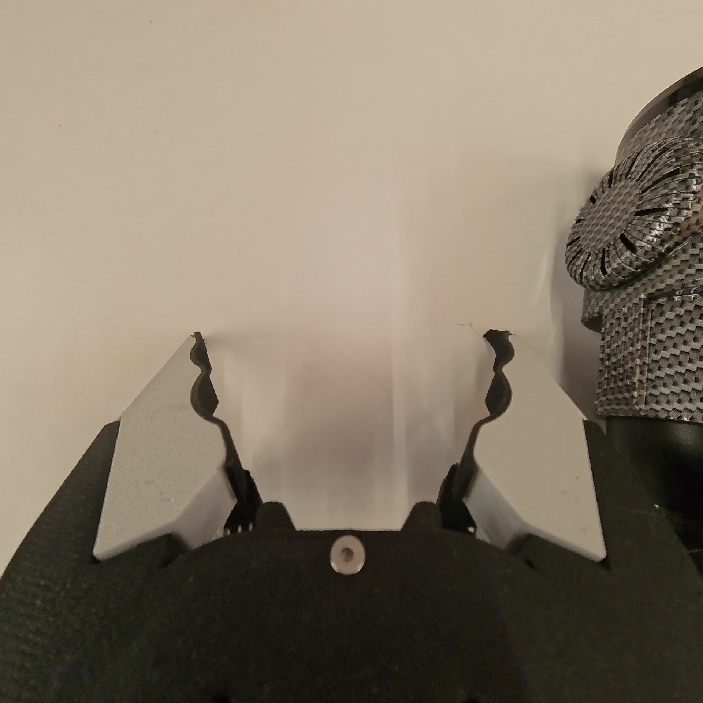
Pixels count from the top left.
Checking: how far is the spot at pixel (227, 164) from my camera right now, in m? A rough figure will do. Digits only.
0.16
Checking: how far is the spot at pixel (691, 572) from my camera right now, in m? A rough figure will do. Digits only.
0.05
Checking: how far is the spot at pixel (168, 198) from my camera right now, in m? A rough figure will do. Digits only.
0.16
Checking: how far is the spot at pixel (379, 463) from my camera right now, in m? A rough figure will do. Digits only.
0.13
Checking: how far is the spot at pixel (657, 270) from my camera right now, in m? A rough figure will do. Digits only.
0.10
